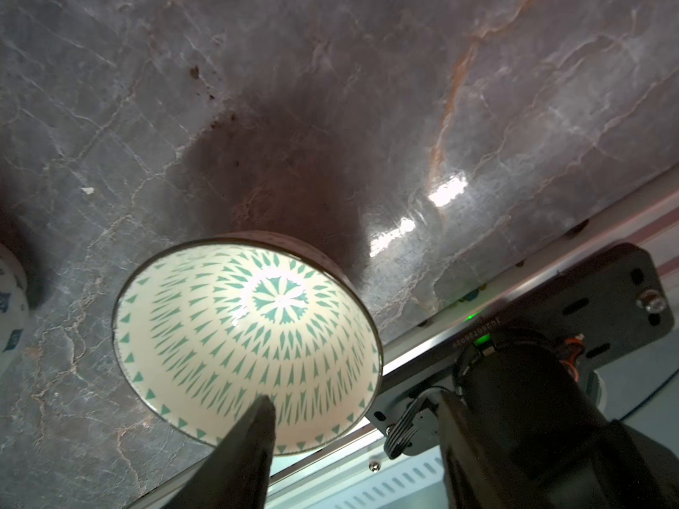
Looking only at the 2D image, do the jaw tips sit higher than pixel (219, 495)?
yep

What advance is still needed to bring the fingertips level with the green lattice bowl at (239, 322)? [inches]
3.0

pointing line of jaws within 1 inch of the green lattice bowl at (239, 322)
nope

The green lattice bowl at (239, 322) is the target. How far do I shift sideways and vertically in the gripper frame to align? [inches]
left: 2.8, down: 1.1

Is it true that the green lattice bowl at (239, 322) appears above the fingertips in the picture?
yep

